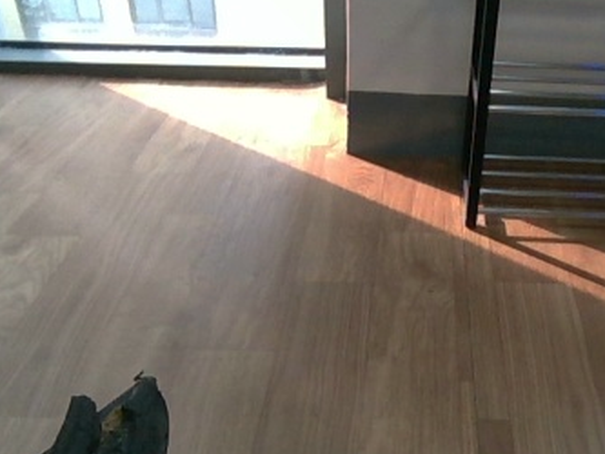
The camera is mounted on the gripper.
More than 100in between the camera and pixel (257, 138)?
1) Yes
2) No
2) No

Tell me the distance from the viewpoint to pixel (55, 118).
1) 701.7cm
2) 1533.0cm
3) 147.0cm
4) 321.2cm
3) 147.0cm

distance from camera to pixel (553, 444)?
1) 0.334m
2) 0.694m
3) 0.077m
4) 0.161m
2) 0.694m

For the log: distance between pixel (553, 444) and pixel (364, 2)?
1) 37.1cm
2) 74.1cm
2) 74.1cm

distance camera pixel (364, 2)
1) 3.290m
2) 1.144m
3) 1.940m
2) 1.144m

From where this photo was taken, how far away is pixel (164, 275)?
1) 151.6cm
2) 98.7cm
2) 98.7cm

